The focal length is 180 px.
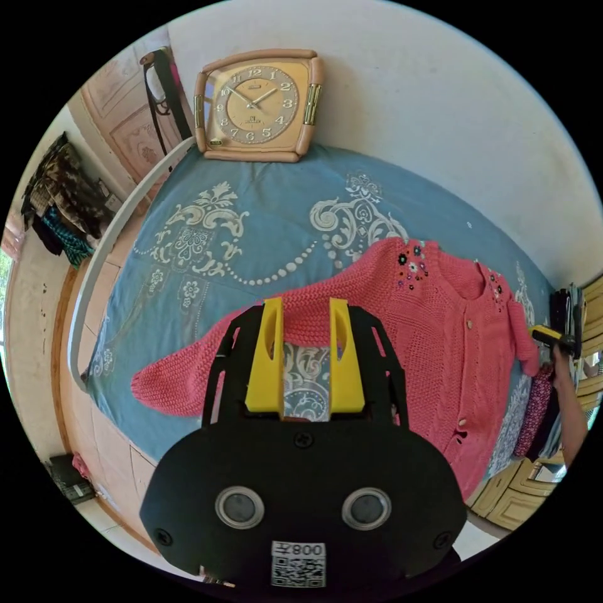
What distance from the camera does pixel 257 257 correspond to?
0.339m

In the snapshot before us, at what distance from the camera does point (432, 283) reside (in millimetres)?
306

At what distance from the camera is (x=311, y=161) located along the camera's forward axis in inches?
16.06

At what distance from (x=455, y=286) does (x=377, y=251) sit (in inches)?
8.02

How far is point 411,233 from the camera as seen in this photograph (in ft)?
1.199

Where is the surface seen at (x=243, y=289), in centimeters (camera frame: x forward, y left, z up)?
(32.3, 11.7, 3.4)

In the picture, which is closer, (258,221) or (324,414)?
(324,414)

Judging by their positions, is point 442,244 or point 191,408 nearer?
point 191,408

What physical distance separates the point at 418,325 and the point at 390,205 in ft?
1.020

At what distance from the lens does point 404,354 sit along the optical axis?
0.931 ft

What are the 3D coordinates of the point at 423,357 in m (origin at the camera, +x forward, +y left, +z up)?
(0.288, -0.231, -0.099)

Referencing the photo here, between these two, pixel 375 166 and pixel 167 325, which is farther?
pixel 375 166

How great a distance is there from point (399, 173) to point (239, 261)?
0.564 m

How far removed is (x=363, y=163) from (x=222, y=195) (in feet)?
1.412

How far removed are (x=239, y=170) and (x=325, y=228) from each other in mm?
326

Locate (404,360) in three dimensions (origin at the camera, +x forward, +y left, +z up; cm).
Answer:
(28.2, -18.2, -9.8)

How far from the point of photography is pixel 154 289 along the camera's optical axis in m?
0.314

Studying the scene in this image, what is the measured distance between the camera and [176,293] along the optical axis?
31.6cm

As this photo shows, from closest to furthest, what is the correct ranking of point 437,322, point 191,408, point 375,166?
point 191,408 → point 437,322 → point 375,166

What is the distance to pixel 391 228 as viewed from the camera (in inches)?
14.42

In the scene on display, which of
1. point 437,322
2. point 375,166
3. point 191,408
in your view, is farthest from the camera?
point 375,166

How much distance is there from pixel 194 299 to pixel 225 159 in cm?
45.9

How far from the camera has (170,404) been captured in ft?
0.765
